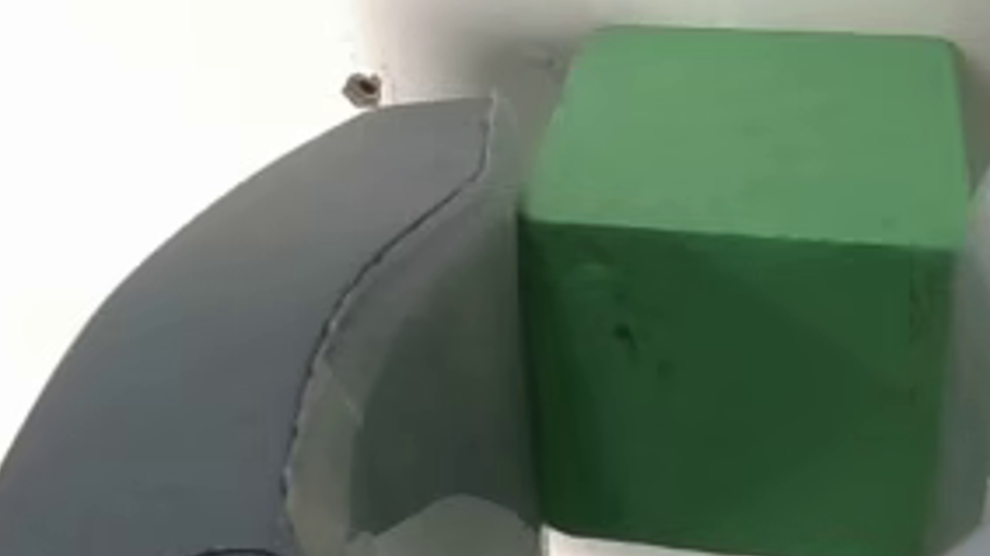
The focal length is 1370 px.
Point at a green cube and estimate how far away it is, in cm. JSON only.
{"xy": [746, 201], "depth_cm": 11.7}
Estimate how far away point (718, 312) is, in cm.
11.7
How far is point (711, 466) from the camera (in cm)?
12.5
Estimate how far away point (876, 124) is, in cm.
12.7
